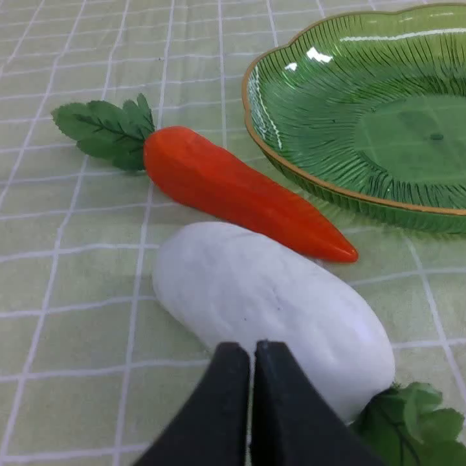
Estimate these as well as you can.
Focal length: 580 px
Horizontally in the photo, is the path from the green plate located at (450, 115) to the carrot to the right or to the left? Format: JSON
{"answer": "left"}
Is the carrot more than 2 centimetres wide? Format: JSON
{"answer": true}
